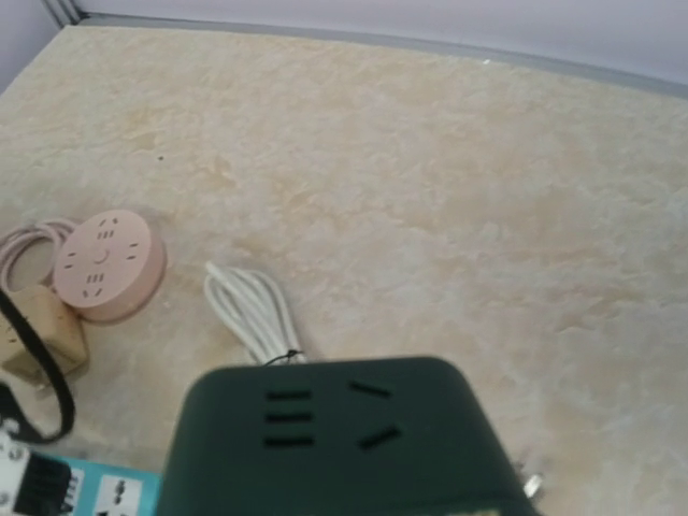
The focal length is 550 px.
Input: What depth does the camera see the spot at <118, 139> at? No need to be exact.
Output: 58 cm
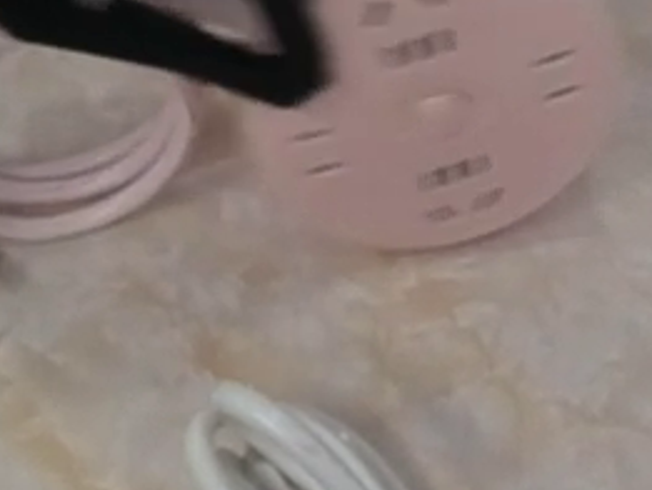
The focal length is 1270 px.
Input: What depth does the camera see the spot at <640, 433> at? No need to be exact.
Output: 34 cm
